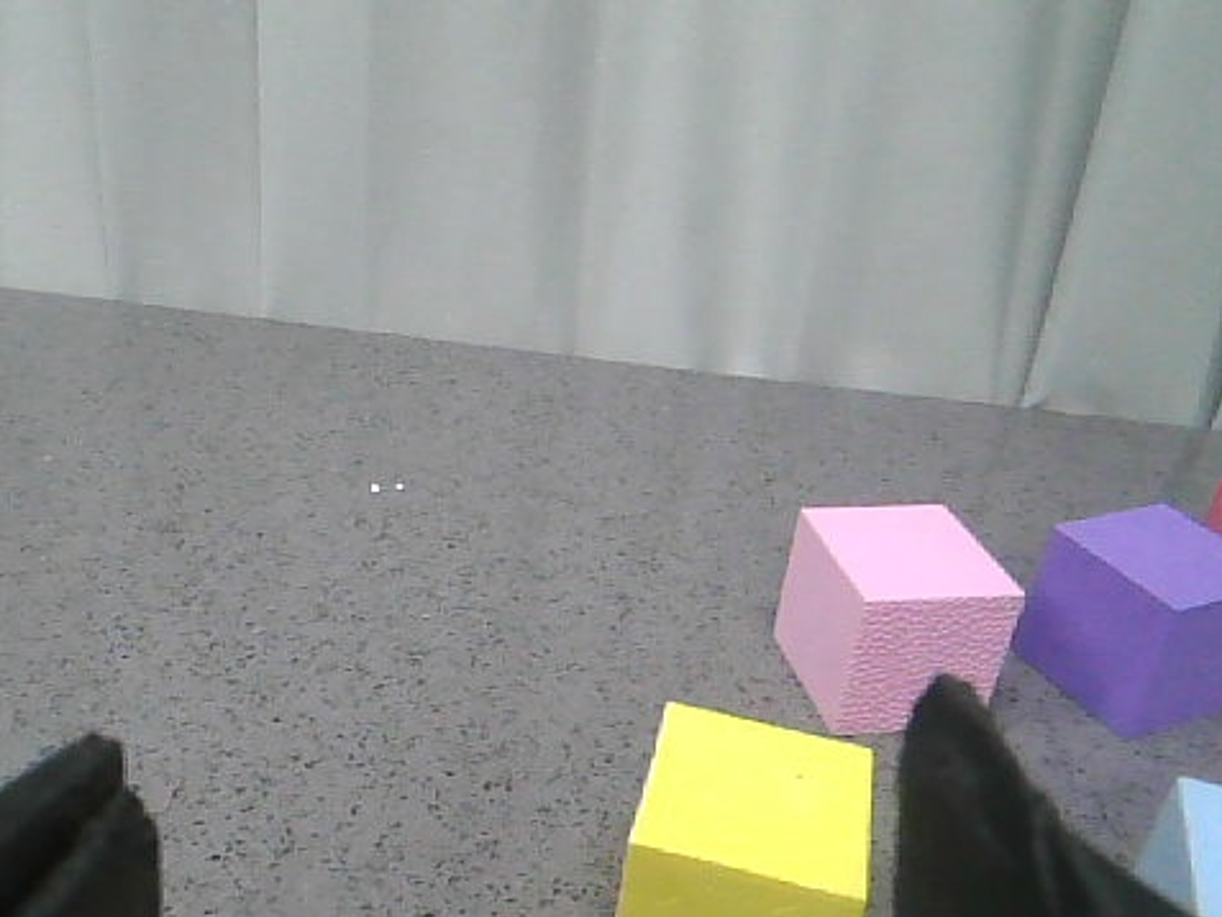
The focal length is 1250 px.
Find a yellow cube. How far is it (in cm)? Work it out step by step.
Location: (749, 846)
Opposite edges: (627, 845), (864, 911)
Span in pixels = sqrt((864 - 627)^2 + (911 - 845)^2) = 246 px
Physical span: about 6.0 cm
Depth = focal length * physical span / span in pixels = 1250 * 6.0 / 246 = 30.5 cm
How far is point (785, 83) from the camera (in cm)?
65.0
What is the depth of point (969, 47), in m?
0.63
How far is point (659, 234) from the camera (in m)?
0.70
